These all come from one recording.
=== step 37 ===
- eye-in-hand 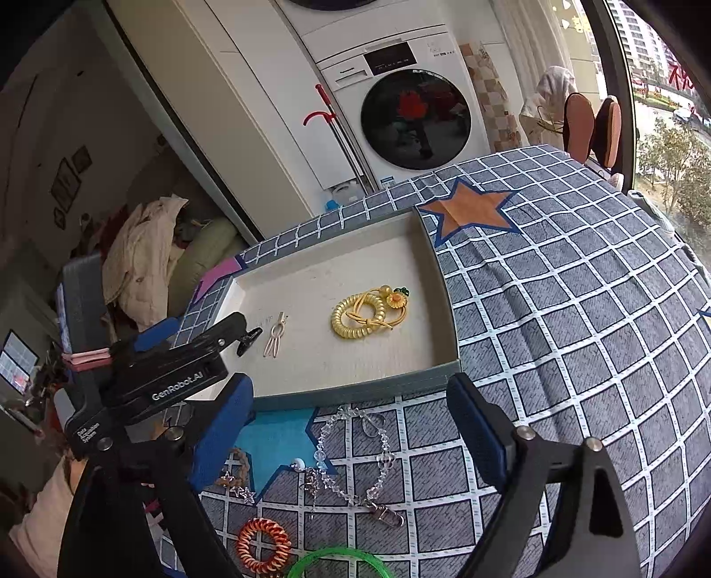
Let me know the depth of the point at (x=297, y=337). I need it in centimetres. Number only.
29.0
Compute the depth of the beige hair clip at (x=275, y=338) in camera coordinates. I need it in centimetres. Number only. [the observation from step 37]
30.2
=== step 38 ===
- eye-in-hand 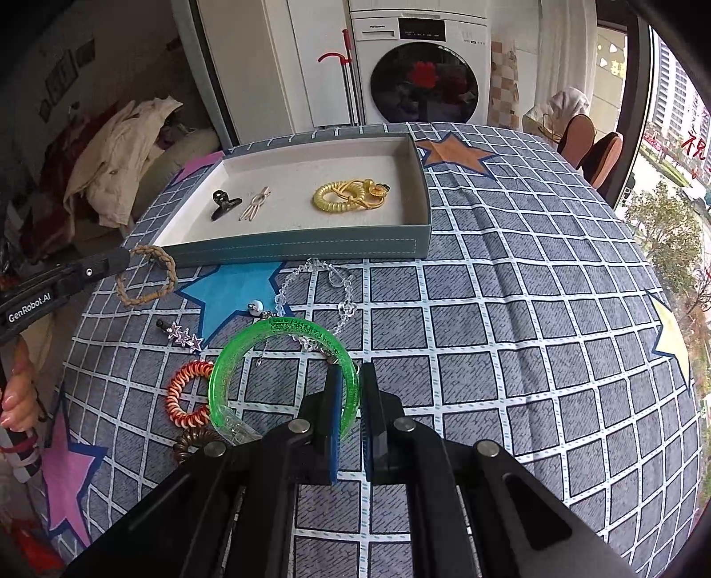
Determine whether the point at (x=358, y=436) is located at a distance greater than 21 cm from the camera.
Nope.
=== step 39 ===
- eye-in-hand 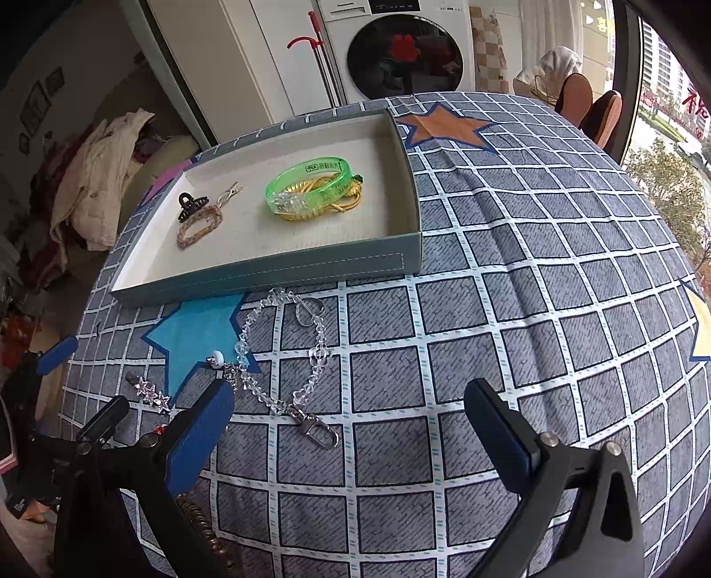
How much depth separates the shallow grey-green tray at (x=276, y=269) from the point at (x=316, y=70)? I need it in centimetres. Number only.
70.4
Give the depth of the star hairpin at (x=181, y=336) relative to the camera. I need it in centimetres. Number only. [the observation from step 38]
20.5
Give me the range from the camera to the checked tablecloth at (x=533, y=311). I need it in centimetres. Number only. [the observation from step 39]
13.6
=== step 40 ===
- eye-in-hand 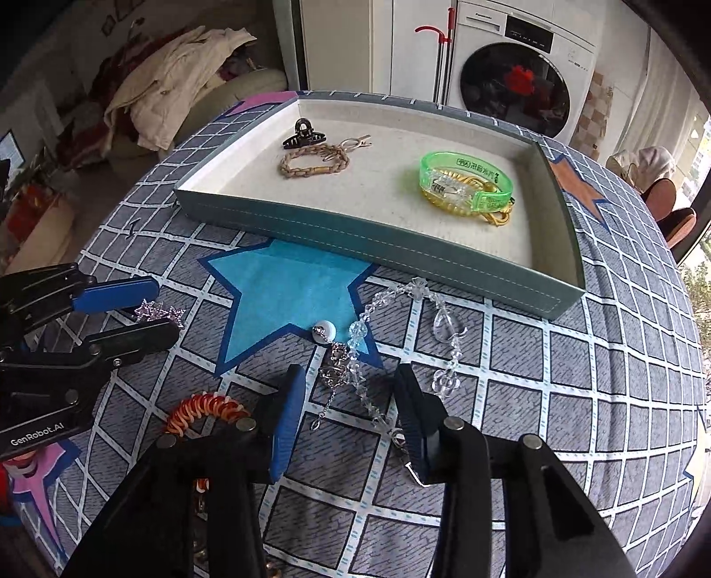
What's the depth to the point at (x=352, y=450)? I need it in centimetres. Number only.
11.2
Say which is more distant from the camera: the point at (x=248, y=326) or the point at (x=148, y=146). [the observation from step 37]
point at (x=148, y=146)
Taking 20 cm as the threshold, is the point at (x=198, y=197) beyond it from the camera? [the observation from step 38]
Yep.
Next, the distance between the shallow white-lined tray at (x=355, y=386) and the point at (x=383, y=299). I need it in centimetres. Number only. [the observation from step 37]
10.6
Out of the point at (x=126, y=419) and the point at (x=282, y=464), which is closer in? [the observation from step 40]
point at (x=282, y=464)
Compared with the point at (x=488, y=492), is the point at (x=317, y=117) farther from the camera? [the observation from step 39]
Yep.
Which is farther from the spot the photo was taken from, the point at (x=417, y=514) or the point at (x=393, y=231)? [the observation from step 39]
point at (x=393, y=231)
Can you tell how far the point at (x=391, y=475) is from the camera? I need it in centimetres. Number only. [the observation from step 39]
11.2
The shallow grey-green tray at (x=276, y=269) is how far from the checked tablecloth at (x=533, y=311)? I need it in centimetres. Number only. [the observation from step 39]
16.0
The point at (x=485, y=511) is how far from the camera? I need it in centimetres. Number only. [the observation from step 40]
4.2
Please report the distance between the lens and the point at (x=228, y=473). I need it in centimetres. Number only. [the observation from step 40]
5.6
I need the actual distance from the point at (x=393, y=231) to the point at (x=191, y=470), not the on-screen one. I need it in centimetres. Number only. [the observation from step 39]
18.1
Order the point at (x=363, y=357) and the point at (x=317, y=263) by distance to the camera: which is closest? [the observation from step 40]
point at (x=363, y=357)
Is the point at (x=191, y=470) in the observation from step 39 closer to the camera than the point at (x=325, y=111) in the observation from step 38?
Yep.
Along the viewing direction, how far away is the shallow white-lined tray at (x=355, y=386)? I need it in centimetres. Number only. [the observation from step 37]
18.6
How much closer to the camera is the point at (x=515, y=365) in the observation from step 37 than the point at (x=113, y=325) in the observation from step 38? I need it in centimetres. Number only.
6.0
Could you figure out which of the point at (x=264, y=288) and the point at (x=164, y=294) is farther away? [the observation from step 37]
point at (x=164, y=294)
